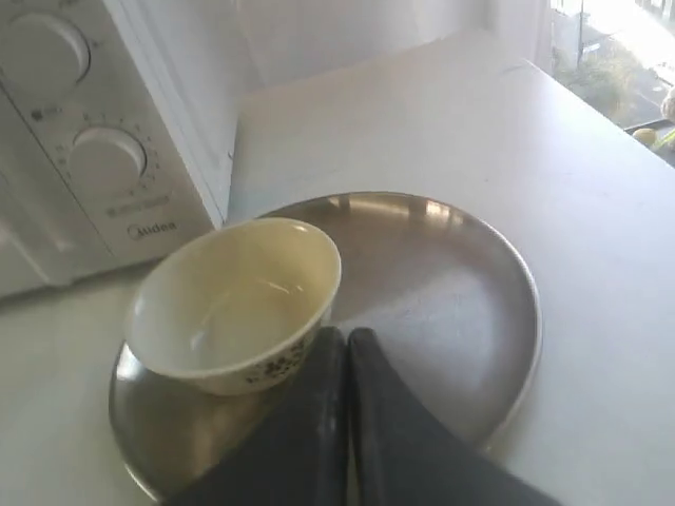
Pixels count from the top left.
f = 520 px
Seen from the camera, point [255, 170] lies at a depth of 56.6cm.
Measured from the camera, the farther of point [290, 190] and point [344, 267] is point [290, 190].
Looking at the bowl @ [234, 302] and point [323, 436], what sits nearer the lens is point [323, 436].
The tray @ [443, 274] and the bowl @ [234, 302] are 15.1cm apart.
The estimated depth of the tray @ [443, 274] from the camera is 36.3cm.
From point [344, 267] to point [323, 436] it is 31.9cm.
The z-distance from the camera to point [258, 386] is 29.5cm.
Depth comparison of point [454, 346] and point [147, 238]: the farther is point [147, 238].
